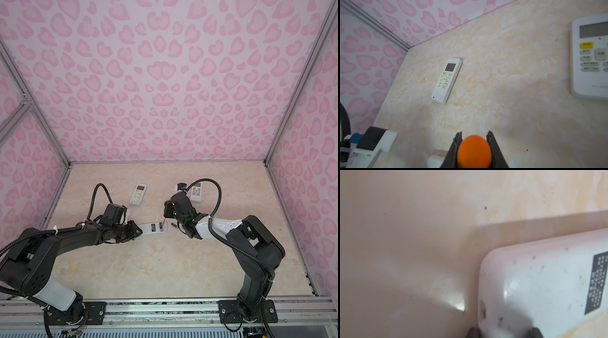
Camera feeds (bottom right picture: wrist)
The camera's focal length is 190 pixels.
The white remote control located at x=547, y=284 and point x=519, y=321 are 2.1 cm apart.
Measured from the camera, the white remote control located at x=547, y=284 is 9.2 cm away.
The depth at point x=458, y=190 is 8.1 cm.
The distance from the camera to point x=572, y=258 is 9.5 cm.
The distance from the camera to point x=557, y=264 is 9.1 cm.
